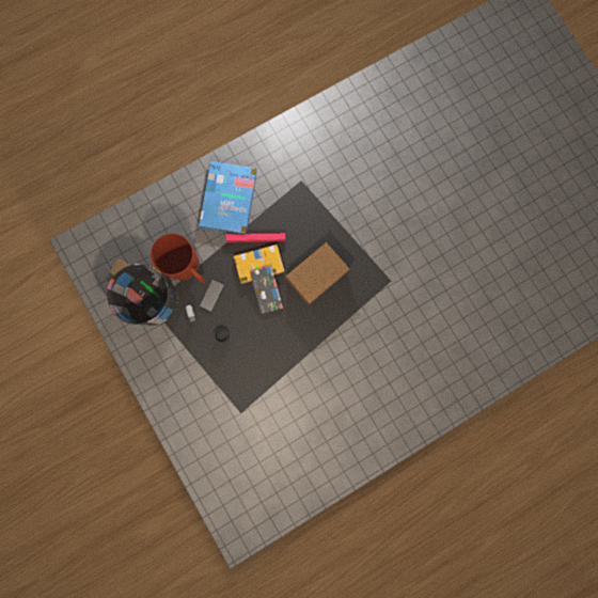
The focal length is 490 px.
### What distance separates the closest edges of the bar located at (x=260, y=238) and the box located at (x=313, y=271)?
3.0 in.

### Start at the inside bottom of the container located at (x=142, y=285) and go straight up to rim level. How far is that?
4.3 in.

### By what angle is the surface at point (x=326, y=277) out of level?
0 degrees.

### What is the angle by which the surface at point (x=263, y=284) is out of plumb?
78 degrees.

